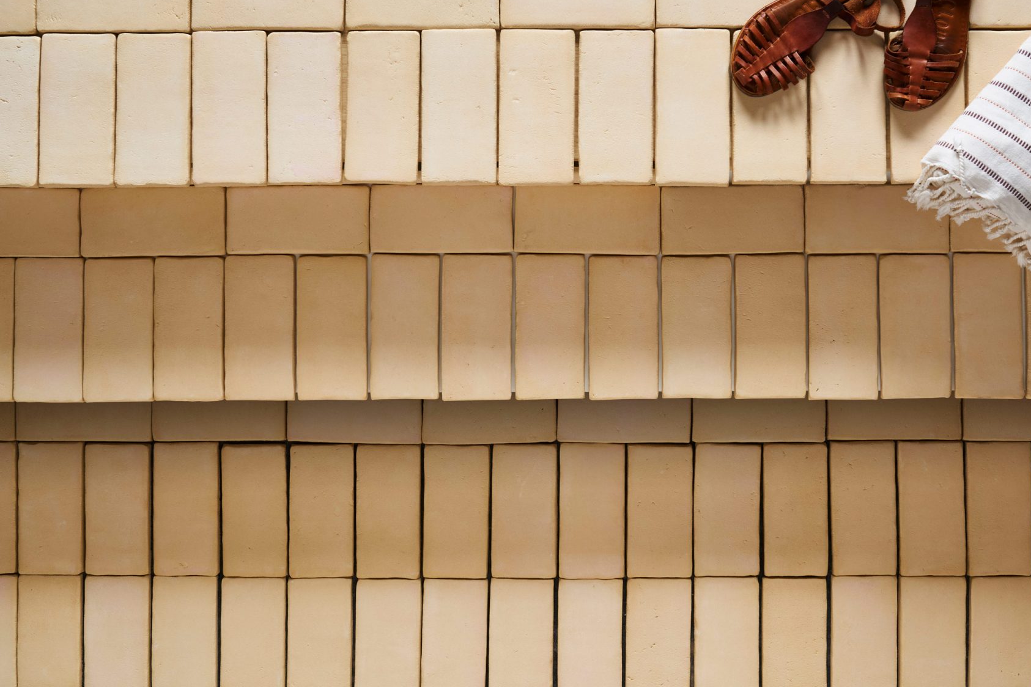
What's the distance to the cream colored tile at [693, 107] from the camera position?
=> 1077 millimeters
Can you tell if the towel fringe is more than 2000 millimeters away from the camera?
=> No
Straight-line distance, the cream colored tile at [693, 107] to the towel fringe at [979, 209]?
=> 411 millimeters
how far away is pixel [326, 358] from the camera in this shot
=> 1241 millimeters
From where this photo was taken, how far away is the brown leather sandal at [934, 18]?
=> 1076 millimeters
